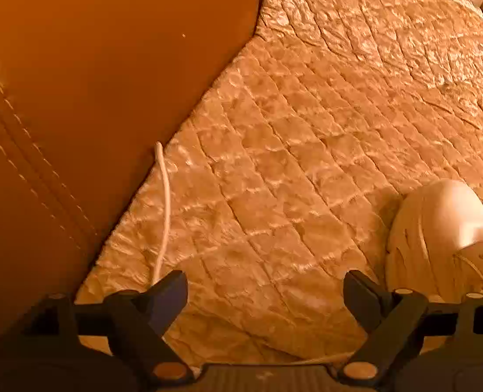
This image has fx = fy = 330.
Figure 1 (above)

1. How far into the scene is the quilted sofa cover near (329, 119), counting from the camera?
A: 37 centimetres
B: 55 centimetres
A
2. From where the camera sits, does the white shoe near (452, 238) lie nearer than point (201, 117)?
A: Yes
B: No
A
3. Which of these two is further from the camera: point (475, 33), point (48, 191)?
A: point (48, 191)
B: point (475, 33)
B
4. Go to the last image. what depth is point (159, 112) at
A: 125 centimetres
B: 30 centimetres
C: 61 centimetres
B
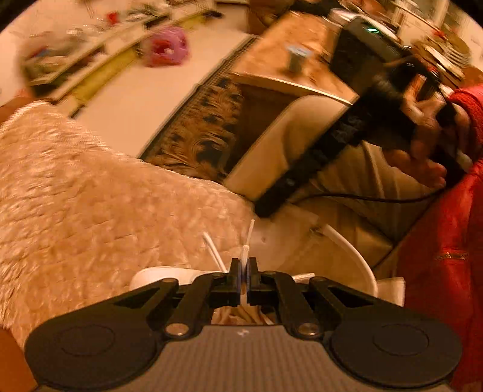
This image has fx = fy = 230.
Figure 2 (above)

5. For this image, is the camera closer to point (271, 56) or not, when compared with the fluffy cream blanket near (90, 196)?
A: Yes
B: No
B
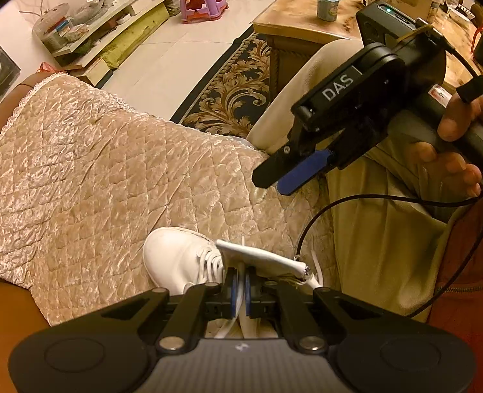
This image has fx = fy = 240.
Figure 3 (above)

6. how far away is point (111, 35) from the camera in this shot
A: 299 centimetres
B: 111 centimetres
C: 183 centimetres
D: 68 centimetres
B
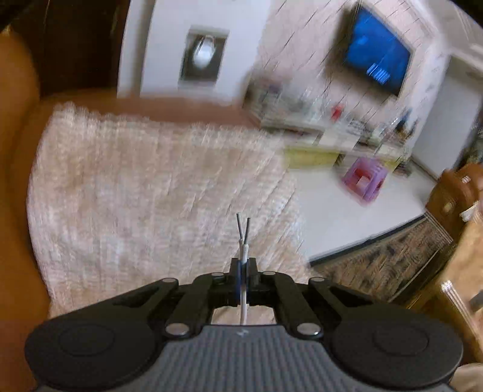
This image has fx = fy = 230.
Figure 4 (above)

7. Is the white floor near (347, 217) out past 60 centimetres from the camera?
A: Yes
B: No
A
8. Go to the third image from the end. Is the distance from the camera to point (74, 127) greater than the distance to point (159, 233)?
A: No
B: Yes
B
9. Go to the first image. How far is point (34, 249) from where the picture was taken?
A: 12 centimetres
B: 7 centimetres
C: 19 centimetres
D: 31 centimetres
C
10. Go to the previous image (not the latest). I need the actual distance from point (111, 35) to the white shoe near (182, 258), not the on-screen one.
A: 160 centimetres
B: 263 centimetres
A
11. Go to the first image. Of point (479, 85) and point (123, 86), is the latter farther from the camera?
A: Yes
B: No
B
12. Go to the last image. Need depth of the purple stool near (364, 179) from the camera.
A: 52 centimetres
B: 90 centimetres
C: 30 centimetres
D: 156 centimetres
D
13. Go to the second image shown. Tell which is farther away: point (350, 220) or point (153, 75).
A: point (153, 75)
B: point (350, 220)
A
